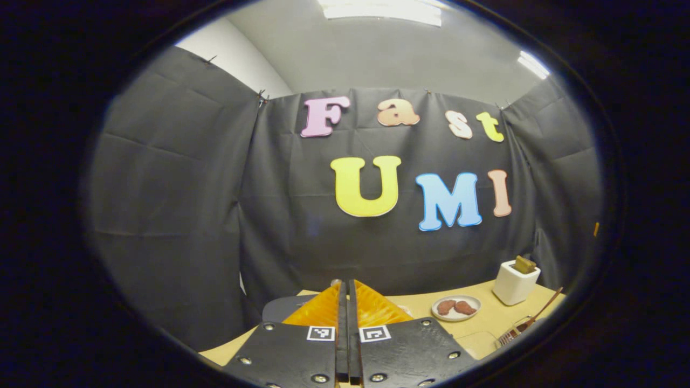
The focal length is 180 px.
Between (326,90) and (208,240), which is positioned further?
(326,90)

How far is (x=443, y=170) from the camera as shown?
31.22 inches

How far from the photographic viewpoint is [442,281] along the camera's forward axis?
0.690 m

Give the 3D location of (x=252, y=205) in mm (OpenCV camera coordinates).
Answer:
(-497, 52, 827)

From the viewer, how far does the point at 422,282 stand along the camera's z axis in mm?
707

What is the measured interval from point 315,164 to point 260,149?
0.373m

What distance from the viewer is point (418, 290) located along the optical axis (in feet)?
2.301

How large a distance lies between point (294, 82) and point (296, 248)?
2696mm

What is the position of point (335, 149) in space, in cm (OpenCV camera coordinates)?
(-5.1, -28.1, 87.2)

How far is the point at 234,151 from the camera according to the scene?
2.656 ft

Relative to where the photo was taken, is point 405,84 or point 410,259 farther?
point 405,84

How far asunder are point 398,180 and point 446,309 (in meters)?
0.707

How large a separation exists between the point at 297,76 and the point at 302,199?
7.760 ft

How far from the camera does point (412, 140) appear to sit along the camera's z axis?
0.845 metres

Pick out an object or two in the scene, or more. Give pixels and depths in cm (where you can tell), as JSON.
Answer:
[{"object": "small plate", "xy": [455, 308], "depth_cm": 41.9}, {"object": "holder", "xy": [515, 285]}, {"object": "basket", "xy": [515, 330]}]

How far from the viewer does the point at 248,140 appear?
91.5 cm

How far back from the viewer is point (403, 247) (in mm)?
754

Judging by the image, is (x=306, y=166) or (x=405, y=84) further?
(x=405, y=84)
